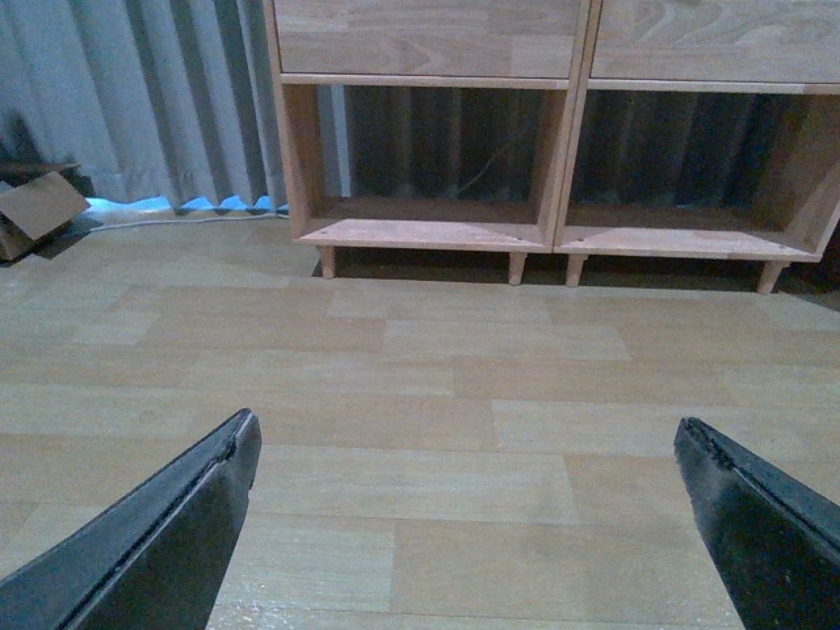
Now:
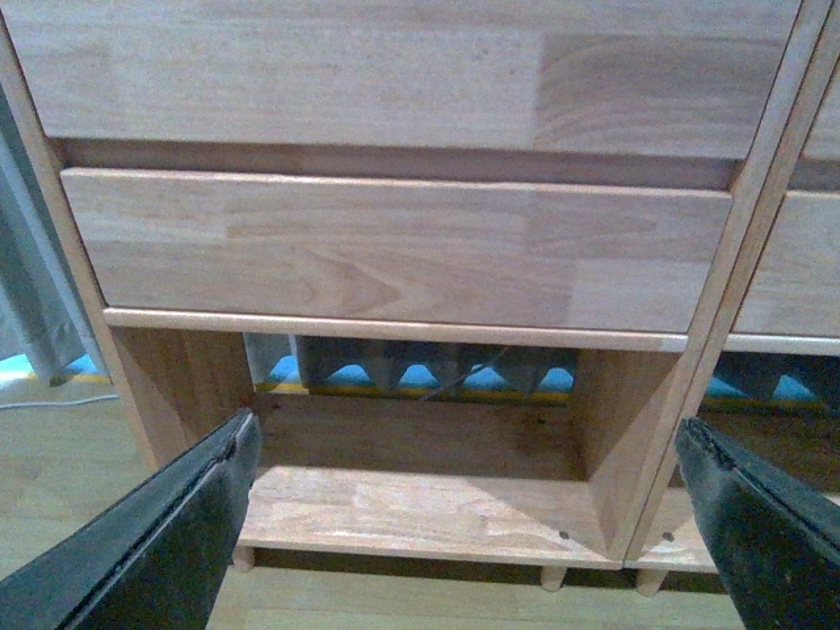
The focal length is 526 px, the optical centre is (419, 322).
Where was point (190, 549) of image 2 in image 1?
on the gripper
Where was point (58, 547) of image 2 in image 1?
on the gripper
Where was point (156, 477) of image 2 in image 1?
on the gripper
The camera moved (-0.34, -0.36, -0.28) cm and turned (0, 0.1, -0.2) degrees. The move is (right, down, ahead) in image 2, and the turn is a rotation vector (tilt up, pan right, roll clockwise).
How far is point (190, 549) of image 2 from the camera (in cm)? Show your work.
In image 1: it moves with the camera, so can't triangulate
Estimated depth ≈ 7.7 cm
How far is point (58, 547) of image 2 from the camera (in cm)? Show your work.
In image 1: it moves with the camera, so can't triangulate
Estimated depth ≈ 6.5 cm
